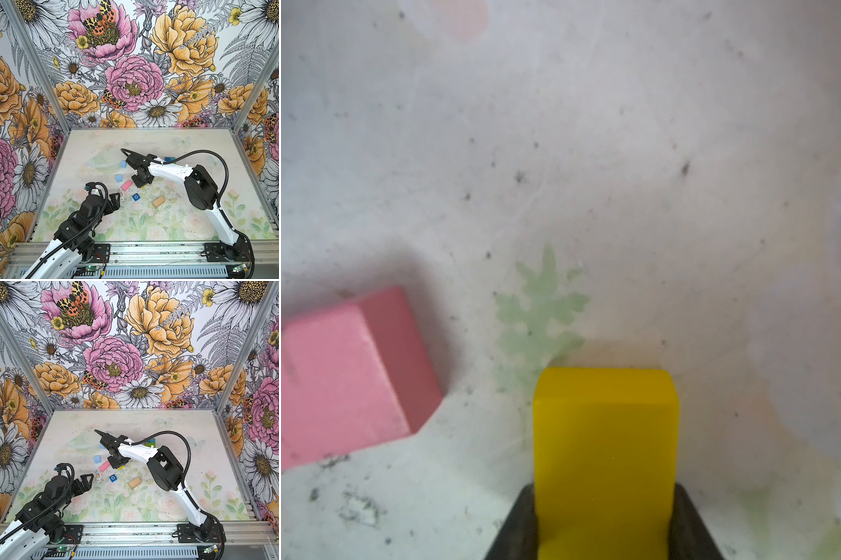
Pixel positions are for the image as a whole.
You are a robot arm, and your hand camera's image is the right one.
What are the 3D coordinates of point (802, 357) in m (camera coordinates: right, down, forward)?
(0.057, 0.017, 0.081)

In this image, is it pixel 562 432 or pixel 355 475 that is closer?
pixel 562 432

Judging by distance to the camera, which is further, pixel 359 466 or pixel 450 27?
pixel 359 466

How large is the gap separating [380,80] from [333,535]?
109mm

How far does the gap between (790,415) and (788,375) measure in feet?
0.034

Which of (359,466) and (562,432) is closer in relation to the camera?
(562,432)

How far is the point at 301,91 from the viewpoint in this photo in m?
0.084

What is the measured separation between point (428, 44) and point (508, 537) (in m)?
0.093

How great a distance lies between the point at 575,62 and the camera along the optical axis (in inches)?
2.99

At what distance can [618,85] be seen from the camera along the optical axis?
2.97 inches

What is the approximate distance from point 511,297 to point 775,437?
7.3 cm

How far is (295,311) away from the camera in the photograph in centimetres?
9.5

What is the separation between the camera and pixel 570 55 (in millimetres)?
76

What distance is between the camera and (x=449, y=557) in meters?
0.104

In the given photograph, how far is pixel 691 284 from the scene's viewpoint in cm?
8.1

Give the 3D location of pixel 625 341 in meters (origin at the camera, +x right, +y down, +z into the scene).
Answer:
(0.016, 0.014, 0.086)

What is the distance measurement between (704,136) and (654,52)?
18mm

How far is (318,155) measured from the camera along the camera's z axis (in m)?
0.086

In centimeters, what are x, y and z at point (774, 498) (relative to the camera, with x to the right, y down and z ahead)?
(5.6, 5.3, 8.9)

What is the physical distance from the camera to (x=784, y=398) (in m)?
0.084
